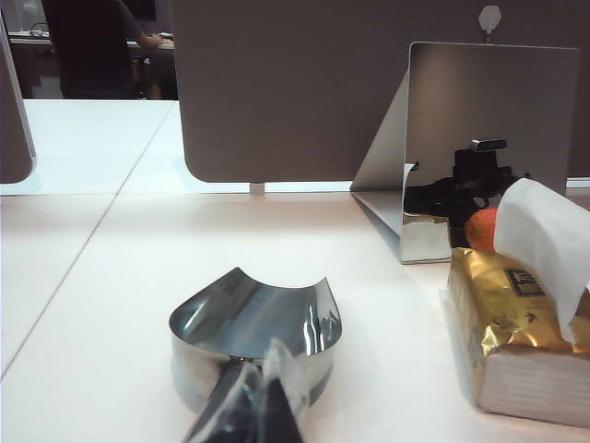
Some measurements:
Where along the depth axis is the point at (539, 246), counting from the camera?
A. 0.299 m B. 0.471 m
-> A.
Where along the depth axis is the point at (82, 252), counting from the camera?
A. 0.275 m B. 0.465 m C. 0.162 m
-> B.
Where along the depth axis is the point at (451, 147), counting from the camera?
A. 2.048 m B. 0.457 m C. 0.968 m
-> B.
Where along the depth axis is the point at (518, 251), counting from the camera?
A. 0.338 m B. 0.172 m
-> A.
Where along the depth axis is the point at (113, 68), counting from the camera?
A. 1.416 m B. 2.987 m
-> B.
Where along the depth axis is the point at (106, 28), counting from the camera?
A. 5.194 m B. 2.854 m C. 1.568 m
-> B.
